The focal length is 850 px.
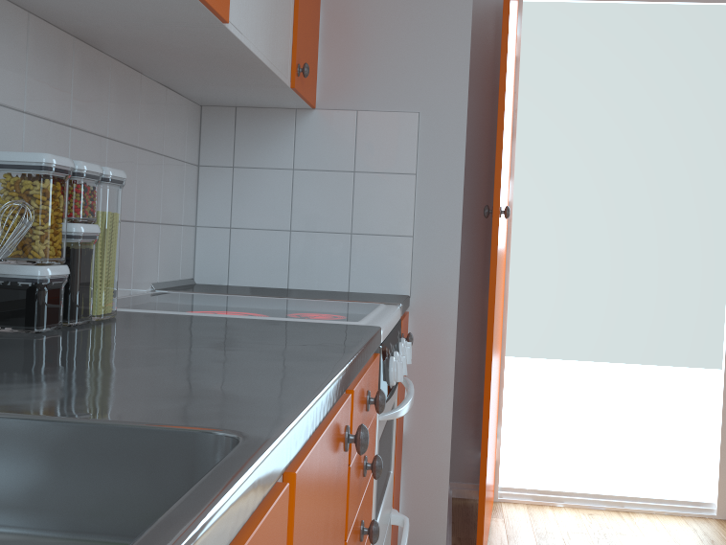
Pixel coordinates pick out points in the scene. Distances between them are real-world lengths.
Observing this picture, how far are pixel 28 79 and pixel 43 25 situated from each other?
4.8 inches

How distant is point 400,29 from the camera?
253 cm

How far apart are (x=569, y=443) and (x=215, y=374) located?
888 cm

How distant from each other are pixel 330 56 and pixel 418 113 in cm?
32

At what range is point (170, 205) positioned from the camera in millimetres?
2383

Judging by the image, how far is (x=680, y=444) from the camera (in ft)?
31.2

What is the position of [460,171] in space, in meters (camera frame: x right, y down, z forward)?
(0.29, -0.30, 2.53)

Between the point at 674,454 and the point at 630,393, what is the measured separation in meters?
3.89

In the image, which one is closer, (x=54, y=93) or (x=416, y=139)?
(x=54, y=93)

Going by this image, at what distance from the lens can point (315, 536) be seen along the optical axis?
2.89ft

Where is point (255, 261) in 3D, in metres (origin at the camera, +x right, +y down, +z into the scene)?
(-0.33, -0.04, 2.60)

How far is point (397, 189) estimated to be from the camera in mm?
2543

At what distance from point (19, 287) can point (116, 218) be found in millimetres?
286

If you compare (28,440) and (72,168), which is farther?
(72,168)

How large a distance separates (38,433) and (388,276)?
1.89 metres

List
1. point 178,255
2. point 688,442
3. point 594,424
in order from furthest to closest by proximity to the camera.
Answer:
point 594,424, point 688,442, point 178,255

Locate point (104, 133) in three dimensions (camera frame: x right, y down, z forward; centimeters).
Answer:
(-58, -31, 191)

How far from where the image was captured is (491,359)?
2.52m

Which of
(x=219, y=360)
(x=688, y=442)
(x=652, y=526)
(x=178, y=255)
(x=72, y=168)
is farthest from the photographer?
(x=688, y=442)

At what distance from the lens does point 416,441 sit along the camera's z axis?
2.57m

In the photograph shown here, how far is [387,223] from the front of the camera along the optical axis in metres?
2.55

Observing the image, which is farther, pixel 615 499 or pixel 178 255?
pixel 615 499

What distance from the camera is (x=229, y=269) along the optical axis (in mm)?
2607
